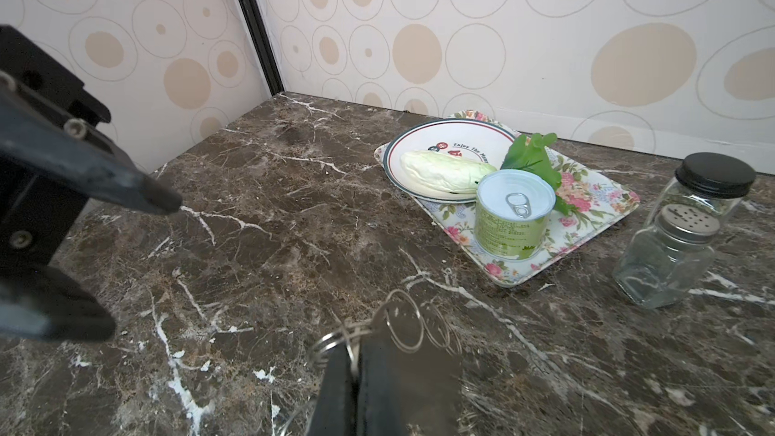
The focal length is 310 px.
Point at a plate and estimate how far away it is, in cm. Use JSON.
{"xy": [471, 139], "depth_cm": 49.3}
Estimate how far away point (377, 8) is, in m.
0.589
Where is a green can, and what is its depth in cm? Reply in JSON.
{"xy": [514, 196], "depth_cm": 32.2}
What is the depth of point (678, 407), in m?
0.227
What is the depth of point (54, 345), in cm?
36.3
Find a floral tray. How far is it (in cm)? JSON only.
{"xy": [605, 202], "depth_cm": 37.3}
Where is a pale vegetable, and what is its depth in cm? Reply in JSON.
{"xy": [447, 173], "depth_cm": 39.3}
